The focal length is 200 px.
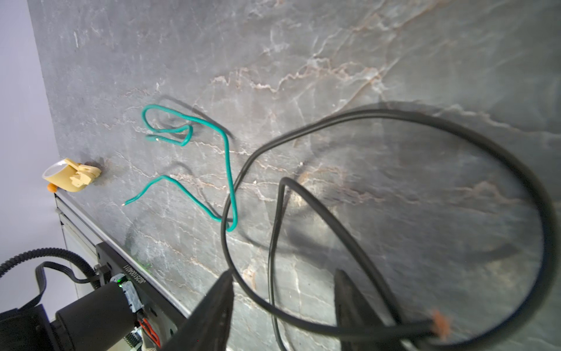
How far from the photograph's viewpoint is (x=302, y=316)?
0.121 meters

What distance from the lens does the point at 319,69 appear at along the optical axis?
0.290 feet

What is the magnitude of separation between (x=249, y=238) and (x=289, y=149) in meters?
0.066

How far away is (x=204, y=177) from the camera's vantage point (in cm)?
14.5

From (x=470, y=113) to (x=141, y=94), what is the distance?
0.216 m

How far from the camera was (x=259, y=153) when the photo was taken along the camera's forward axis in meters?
0.111

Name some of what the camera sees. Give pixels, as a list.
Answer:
- green cable (226, 152)
- loose black cable (358, 117)

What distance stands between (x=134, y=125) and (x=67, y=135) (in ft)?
0.714

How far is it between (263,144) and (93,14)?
0.727ft

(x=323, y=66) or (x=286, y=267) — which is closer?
(x=323, y=66)

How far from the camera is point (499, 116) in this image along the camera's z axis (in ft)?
0.205

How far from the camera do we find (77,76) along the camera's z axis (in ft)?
0.769

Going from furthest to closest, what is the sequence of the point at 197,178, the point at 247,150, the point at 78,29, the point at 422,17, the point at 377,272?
the point at 78,29 > the point at 197,178 > the point at 247,150 > the point at 377,272 > the point at 422,17

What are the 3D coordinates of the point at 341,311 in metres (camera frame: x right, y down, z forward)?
(0.024, 0.056, 0.082)

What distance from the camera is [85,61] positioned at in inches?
8.44

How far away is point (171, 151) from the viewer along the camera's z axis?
161mm

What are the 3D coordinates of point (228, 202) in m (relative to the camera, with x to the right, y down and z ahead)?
(-0.037, 0.021, 0.132)

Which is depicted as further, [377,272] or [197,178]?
[197,178]
